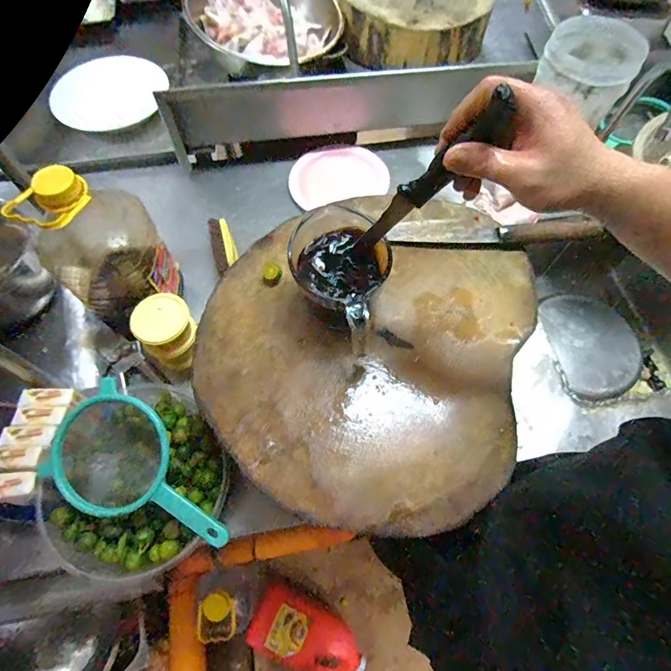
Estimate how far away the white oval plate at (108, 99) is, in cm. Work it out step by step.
Endpoints: (48, 105), (169, 81)
True size ~ 28.4 cm
Size in pixels = sqrt((169 - 48)**2 + (105 - 81)**2) = 123 px
Focal length ~ 400 px
Distance = focal length * true size / size in pixels = 400 * 28.4 / 123 = 92.4 cm
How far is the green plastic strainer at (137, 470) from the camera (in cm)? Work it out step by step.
Endpoints: (80, 401), (223, 546)
True size ~ 26.4 cm
Size in pixels = sqrt((223 - 80)**2 + (546 - 401)**2) = 204 px
Distance = focal length * true size / size in pixels = 400 * 26.4 / 204 = 51.8 cm
